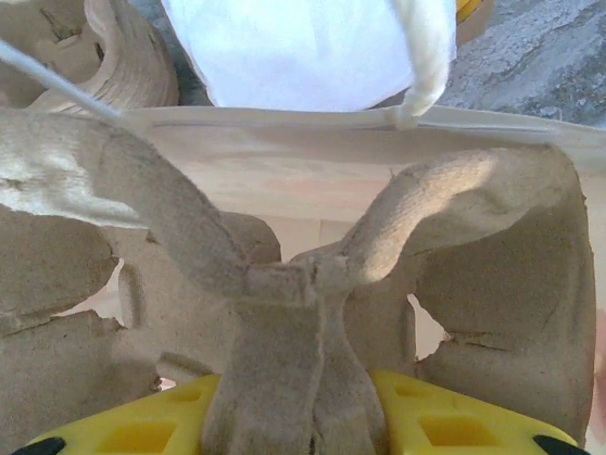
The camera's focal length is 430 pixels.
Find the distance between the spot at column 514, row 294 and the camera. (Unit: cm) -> about 10.8 centimeters
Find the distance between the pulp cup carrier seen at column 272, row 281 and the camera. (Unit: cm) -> about 6.6 centimeters
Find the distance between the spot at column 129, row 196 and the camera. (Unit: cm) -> about 6.7 centimeters
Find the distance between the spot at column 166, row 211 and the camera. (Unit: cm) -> about 6.5 centimeters
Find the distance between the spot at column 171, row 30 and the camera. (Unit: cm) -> about 39.6 centimeters
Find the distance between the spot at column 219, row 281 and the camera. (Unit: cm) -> about 6.5 centimeters
